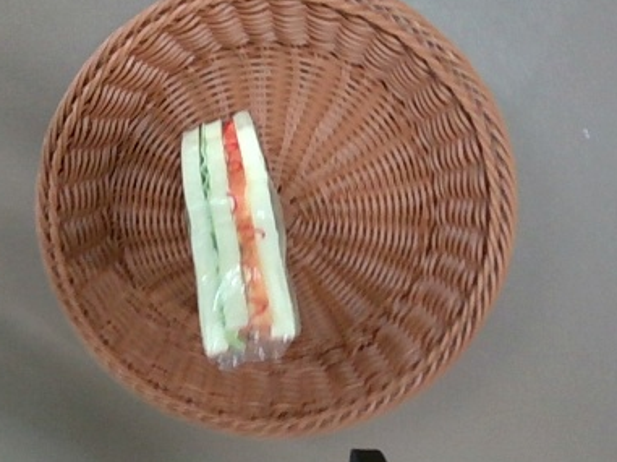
Teleop here, how wide is the basket located at x=407, y=120 so I can set the jaws? -> 29.1 cm
Work out how far the basket located at x=407, y=120 is from the camera's viewpoint. -> 40.4 cm
